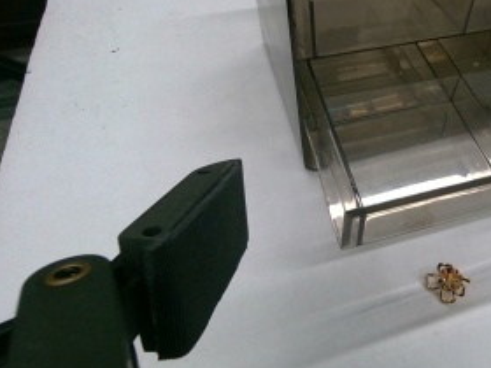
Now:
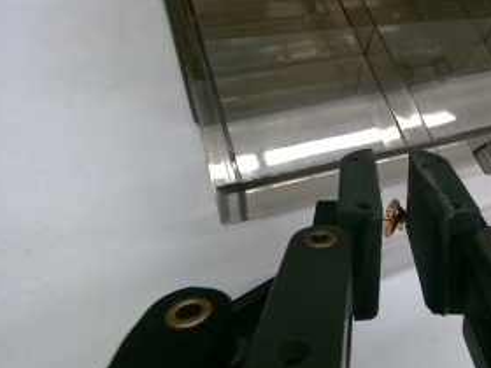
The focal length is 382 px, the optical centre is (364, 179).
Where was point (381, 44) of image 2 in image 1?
[466, 90]
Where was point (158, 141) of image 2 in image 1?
[276, 185]
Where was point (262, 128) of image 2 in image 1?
[361, 171]
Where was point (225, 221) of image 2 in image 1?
[344, 245]
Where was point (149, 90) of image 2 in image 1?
[267, 144]
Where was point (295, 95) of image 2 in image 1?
[388, 141]
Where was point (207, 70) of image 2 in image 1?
[329, 121]
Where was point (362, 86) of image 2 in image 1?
[447, 129]
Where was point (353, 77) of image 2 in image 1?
[439, 122]
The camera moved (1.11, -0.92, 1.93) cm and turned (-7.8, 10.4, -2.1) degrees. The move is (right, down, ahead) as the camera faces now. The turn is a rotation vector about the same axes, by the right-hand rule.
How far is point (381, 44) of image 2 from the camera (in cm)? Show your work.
Same point in image 1: (466, 90)
Lens distortion: small
Corrected for the turn = (466, 90) rotated by (7.8, -10.4, 2.1) degrees = (401, 39)
Shift in x = 401 - 381 = 20 px
Pixels from centre = 401 - 364 = 37 px
Depth = (focal length · move right - pixels from centre · move ahead) / shift = (382 · 1.11 - 37 · 1.93) / 20 = (424.02 - 71.41) / 20 = 352.61 / 20 = 17.6 cm
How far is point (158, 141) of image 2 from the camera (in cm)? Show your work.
Same point in image 1: (276, 185)
Lens distortion: small
Corrected for the turn = (276, 185) rotated by (7.8, -10.4, 2.1) degrees = (199, 127)
Shift in x = 199 - 158 = 41 px
Pixels from centre = 199 - 364 = -165 px
Depth = (focal length · move right - pixels from centre · move ahead) / shift = (382 · 1.11 - (-165) · 1.93) / 41 = (424.02 - (-318.45)) / 41 = 742.47 / 41 = 18.1 cm
